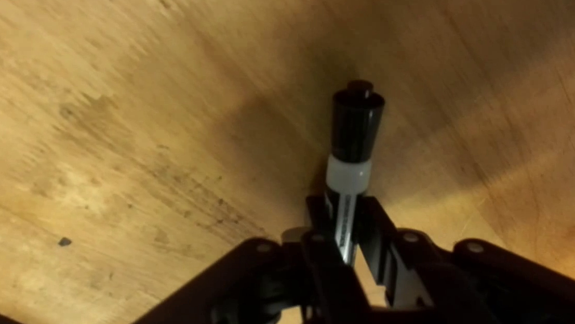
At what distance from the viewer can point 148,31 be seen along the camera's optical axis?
128 mm

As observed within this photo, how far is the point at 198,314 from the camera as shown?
8.9 cm

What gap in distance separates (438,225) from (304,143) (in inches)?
3.35

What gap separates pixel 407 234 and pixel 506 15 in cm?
8.4

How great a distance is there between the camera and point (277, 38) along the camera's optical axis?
0.134m

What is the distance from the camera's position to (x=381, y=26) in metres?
0.136

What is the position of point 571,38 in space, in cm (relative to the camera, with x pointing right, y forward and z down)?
(10.4, 14.5, -4.5)

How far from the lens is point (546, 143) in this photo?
0.170m

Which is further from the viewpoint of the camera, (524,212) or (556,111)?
(524,212)

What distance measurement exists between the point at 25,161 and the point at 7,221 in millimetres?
36

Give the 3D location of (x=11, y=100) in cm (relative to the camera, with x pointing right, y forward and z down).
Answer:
(-10.1, 13.6, -2.2)

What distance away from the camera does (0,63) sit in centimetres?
12.9

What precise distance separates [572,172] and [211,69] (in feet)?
0.555

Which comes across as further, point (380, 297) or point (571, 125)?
point (380, 297)

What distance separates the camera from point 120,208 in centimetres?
16.6

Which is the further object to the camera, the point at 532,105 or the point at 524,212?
the point at 524,212

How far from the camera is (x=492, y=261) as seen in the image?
0.377 ft
